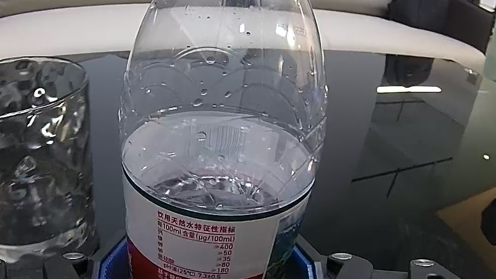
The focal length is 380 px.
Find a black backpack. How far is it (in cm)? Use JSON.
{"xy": [421, 0], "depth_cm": 147.0}
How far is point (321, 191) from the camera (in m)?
0.273
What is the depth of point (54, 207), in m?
0.159
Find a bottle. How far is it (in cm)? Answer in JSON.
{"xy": [225, 103], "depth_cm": 8.7}
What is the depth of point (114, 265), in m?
0.115
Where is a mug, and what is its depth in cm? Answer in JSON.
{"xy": [9, 123], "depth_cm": 13.0}
